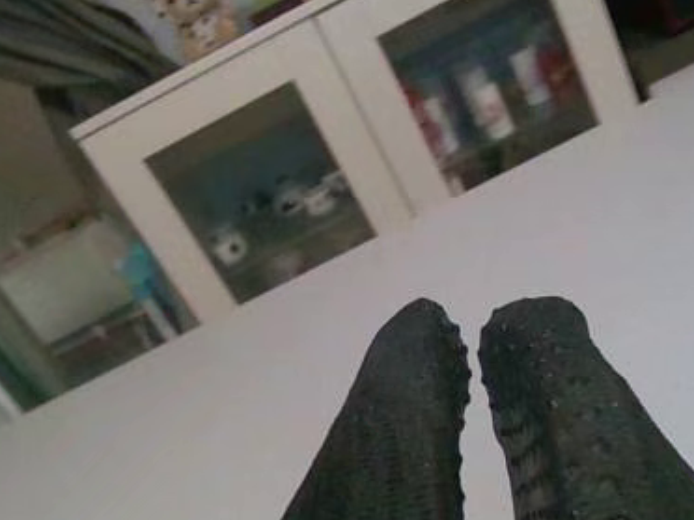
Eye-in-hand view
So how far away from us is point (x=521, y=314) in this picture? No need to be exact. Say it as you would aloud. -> four inches
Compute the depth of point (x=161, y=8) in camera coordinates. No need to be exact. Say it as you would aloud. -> forty-six inches
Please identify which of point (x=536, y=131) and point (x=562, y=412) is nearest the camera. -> point (x=562, y=412)
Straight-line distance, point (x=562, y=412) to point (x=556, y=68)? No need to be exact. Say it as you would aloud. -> forty inches
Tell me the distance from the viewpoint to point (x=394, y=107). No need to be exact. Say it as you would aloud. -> thirty-nine inches
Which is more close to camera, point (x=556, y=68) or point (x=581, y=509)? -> point (x=581, y=509)
